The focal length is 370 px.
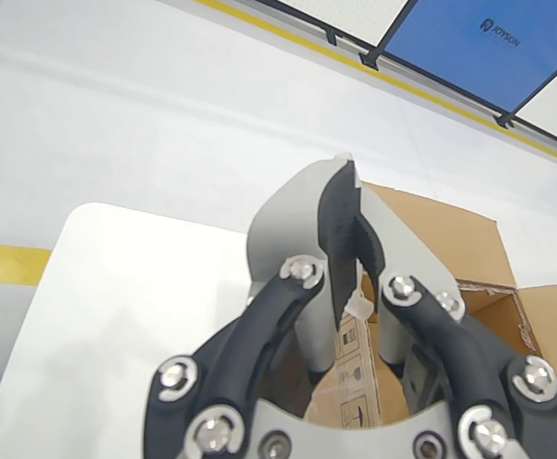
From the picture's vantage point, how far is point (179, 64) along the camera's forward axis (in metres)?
1.66

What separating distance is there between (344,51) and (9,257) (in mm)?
2081

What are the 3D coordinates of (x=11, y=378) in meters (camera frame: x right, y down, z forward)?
(-0.256, 0.142, 0.406)

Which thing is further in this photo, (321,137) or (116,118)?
(321,137)

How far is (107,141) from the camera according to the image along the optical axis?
4.360 ft

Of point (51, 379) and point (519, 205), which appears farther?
point (519, 205)

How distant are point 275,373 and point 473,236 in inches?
21.14

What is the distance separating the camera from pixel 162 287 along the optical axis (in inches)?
19.68

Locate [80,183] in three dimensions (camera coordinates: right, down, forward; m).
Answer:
(-0.599, -0.142, 1.218)

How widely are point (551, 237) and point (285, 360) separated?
2.65 metres

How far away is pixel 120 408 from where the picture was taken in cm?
42.3

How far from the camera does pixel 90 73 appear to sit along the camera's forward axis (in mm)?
1459

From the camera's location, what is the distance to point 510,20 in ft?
6.71

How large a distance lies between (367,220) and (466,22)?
8.727 ft

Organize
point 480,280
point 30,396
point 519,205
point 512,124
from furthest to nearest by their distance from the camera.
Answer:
point 512,124 → point 519,205 → point 480,280 → point 30,396

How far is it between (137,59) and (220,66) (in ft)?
1.20

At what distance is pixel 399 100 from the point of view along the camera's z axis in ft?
7.37

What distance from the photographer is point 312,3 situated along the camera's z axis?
2.06 m

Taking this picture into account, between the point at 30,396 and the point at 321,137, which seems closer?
the point at 30,396

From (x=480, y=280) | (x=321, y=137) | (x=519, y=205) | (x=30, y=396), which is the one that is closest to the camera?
(x=30, y=396)

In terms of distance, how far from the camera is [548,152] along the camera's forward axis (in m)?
2.81

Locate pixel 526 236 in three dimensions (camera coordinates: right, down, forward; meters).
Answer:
(1.468, 0.056, 1.991)

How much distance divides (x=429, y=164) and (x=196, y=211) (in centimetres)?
135.6
